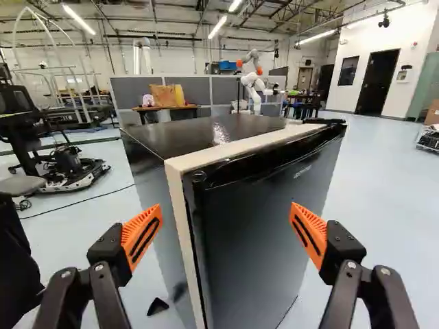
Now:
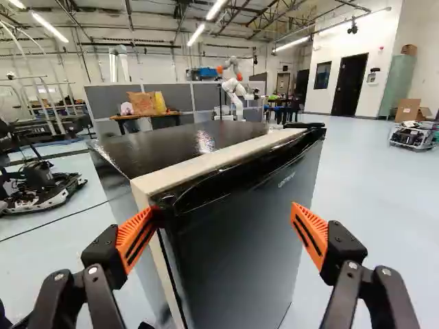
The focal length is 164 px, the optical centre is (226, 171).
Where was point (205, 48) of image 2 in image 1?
[226, 41]
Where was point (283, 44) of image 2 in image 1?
[307, 37]
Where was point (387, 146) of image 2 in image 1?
[413, 149]
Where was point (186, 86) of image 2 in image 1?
[205, 79]
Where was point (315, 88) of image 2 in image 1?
[339, 84]
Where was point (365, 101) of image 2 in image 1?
[394, 100]
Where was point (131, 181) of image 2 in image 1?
[165, 161]
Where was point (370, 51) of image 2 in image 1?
[402, 46]
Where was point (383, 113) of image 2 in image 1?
[412, 114]
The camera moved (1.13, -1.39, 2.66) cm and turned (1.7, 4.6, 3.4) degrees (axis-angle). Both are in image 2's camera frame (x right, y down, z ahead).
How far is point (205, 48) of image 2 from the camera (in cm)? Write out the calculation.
Same point in image 1: (226, 41)
Lens distortion: small
With the camera's turn undone = (226, 41) rotated by (-1.7, -4.6, -3.4) degrees = (206, 49)
Shift in x = 206 - 205 = 1 px, too small to triangulate
Depth by eye ~ 623.4 cm
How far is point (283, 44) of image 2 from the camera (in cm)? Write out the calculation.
Same point in image 1: (307, 37)
Lens distortion: small
With the camera's turn undone = (307, 37) rotated by (-1.7, -4.6, -3.4) degrees = (282, 45)
Shift in x = 282 - 283 = -1 px, too small to triangulate
Depth by eye ~ 676.2 cm
